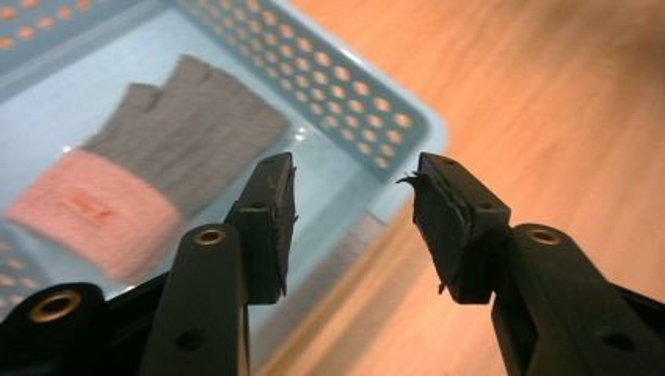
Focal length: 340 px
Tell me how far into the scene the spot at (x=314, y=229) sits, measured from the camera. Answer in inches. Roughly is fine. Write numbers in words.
Nine inches.

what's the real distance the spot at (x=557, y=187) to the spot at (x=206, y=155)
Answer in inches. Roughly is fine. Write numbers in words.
Ten inches.

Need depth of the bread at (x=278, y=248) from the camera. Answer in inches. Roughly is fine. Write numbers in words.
No bread visible.

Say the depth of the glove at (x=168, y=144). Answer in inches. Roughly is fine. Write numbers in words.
Nine inches.

